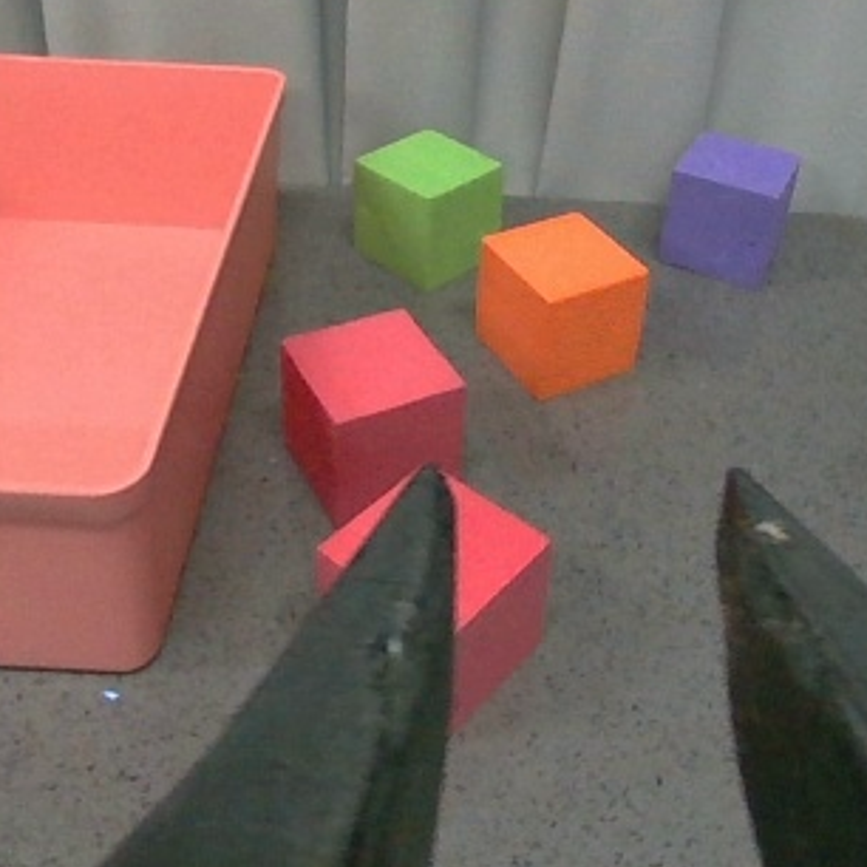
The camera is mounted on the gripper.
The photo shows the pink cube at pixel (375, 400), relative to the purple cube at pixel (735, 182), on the left.
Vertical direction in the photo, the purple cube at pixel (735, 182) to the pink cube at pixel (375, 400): down.
